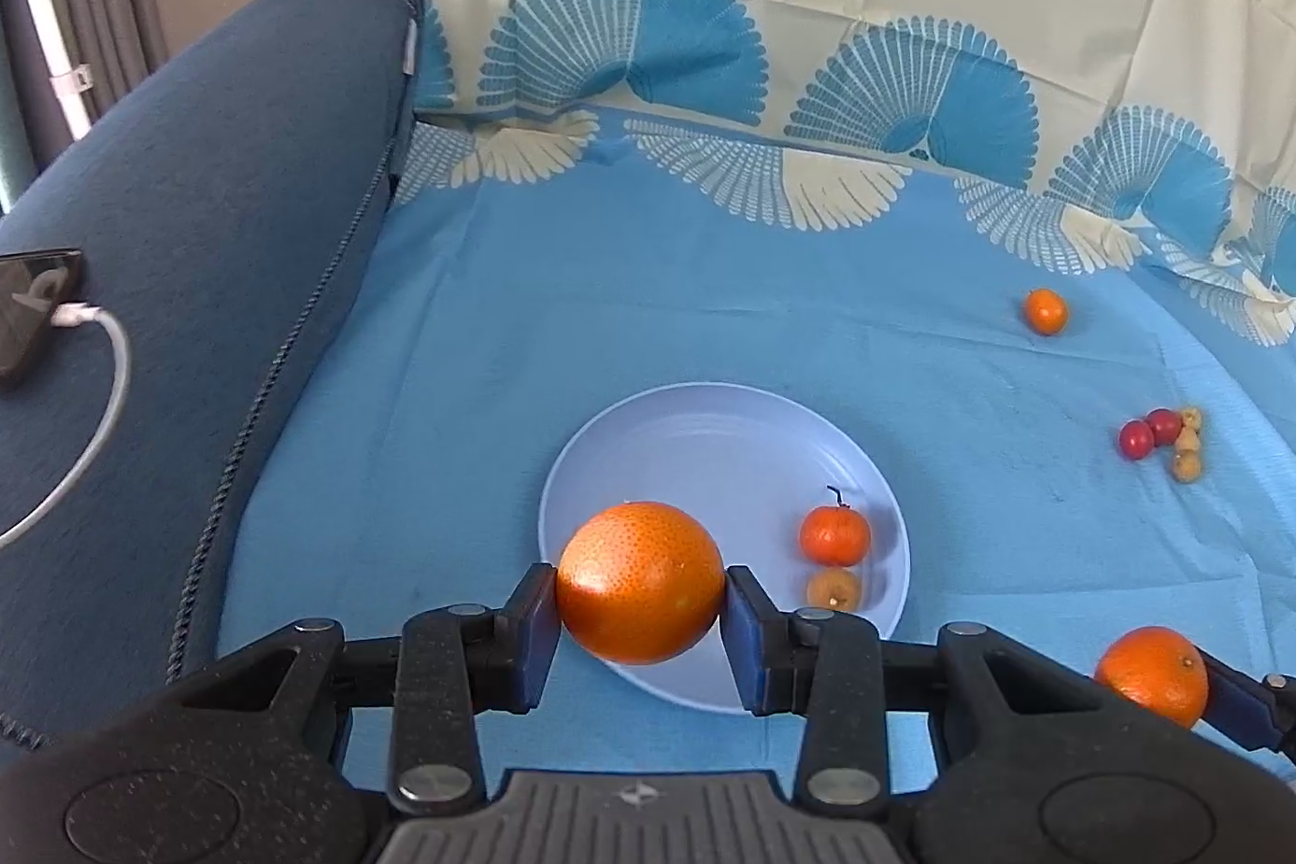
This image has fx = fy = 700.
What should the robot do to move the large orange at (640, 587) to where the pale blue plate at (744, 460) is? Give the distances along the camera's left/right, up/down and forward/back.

2 inches to the right / 0 inches up / 11 inches forward

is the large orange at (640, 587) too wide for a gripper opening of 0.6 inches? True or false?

true

